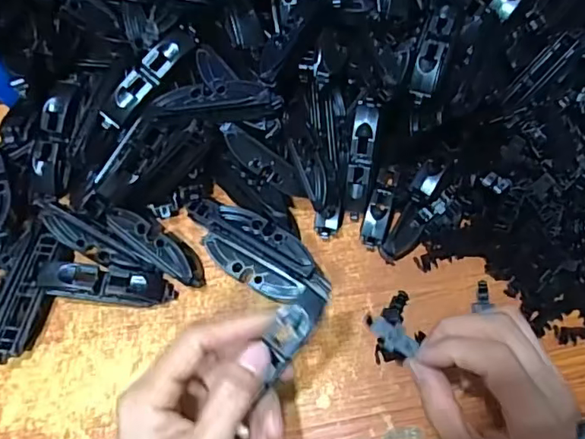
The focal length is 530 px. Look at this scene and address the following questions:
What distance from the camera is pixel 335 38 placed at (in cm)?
34.7

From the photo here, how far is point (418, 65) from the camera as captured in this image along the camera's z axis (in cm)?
33.4

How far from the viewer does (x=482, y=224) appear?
0.350m

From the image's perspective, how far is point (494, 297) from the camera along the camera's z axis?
0.341 meters

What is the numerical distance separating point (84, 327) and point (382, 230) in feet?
0.650

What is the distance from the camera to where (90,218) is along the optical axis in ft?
1.157

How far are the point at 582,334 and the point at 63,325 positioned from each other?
32.6 cm

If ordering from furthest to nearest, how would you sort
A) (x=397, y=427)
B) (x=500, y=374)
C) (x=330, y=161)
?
(x=330, y=161), (x=397, y=427), (x=500, y=374)

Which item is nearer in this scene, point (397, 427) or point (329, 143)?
point (397, 427)

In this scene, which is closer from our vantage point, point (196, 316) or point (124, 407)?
point (124, 407)

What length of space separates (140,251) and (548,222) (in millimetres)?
259

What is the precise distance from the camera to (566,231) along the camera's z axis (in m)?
0.320

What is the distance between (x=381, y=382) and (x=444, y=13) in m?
0.238

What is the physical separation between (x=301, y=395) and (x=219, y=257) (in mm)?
100

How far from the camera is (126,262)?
0.348 m

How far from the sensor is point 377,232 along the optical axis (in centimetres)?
35.4

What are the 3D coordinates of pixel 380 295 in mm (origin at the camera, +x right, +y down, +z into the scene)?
(58, 50, 348)

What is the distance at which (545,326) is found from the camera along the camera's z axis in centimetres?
33.0

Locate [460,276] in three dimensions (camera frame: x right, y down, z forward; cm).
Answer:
(11.3, 3.8, 34.9)

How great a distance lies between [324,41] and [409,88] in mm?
65

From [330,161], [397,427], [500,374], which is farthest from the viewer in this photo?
[330,161]

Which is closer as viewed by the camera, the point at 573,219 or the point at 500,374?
the point at 500,374

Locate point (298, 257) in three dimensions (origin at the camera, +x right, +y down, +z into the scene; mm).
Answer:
(5, 23, 330)
